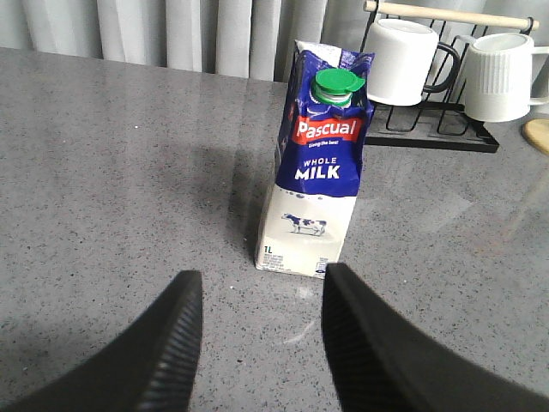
milk position in the image: [316, 172]
the surface at [121, 366] to the surface at [410, 178] dist (centimetres): 54
